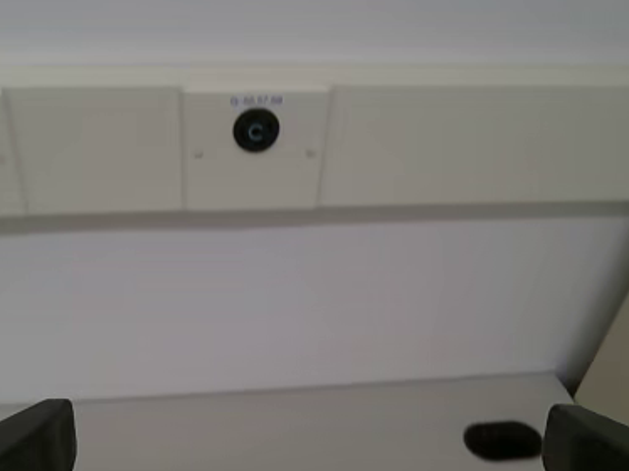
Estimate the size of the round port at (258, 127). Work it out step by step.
Real span ≈ 4.1 cm
Edges: (240, 146), (273, 113)
Span in pixels = √((273 - 240)² + (146 - 113)²) = 47 px
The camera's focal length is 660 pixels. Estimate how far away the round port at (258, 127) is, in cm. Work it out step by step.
Depth = focal length × real span / span in pixels = 660 × 4.1 / 47 = 57.6 cm
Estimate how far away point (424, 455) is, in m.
0.77
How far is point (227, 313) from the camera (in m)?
0.76
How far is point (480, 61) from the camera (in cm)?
60.7
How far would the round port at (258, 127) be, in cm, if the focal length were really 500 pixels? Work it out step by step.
Depth = focal length × real span / span in pixels = 500 × 4.1 / 47 = 43.6 cm
